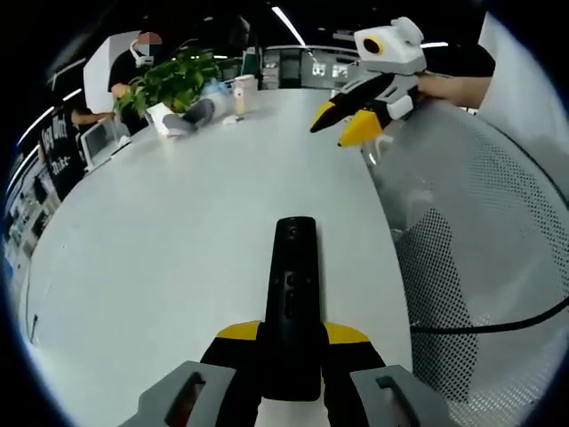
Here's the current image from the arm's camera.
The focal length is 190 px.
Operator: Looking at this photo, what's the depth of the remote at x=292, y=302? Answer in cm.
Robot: Roughly 11.6 cm from the viewpoint.
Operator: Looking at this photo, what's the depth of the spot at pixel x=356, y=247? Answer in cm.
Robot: Roughly 17.6 cm from the viewpoint.
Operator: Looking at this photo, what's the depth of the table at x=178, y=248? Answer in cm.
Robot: Roughly 17.4 cm from the viewpoint.
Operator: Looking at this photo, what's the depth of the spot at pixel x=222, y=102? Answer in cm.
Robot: Roughly 50.0 cm from the viewpoint.
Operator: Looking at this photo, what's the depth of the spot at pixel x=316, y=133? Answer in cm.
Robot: Roughly 38.3 cm from the viewpoint.
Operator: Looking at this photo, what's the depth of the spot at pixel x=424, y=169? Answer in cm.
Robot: Roughly 18.5 cm from the viewpoint.
